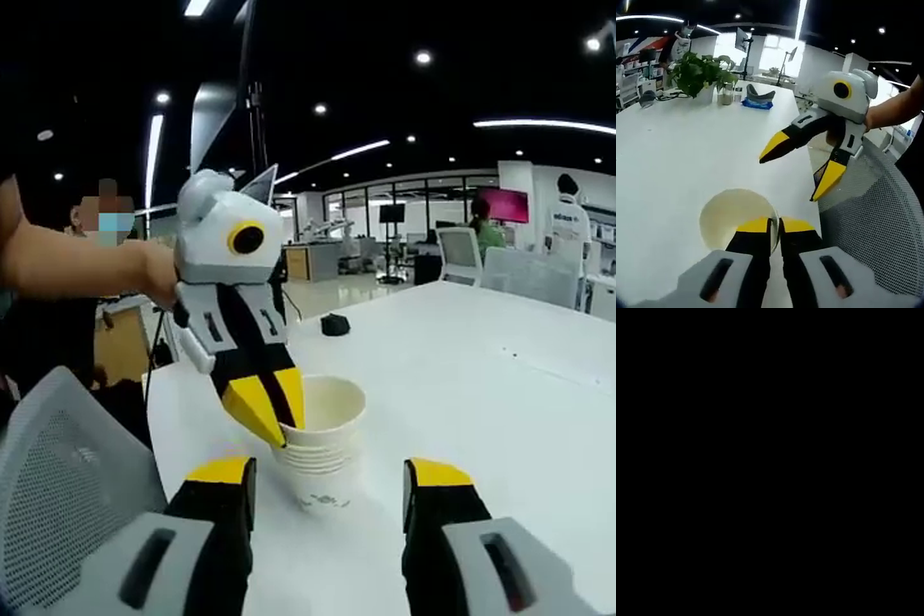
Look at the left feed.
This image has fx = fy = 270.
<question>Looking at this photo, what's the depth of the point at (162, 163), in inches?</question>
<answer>146.1 in.</answer>
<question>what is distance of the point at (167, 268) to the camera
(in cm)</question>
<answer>21.9 cm.</answer>
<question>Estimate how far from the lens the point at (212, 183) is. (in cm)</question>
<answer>17.3 cm.</answer>
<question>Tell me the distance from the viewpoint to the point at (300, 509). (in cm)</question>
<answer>20.1 cm.</answer>
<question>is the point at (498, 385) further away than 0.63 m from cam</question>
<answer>No.</answer>
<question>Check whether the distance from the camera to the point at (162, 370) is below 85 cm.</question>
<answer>Yes.</answer>
